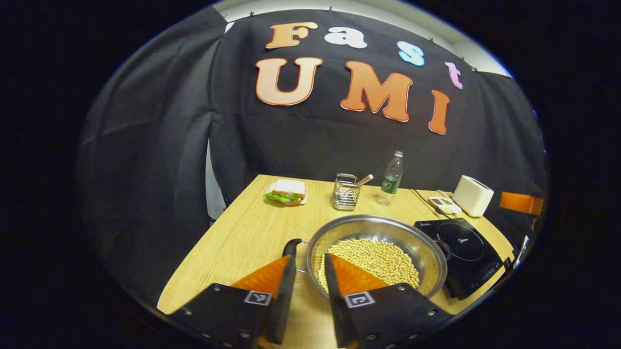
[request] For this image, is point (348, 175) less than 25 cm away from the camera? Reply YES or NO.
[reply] NO
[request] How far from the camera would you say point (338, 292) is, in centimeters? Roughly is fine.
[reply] around 7 cm
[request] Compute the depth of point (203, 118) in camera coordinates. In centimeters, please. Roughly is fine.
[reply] around 65 cm
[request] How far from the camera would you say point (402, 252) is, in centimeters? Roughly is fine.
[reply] around 28 cm
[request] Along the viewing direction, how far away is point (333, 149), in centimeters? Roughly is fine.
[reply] around 77 cm
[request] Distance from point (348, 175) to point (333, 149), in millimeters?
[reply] around 277 mm
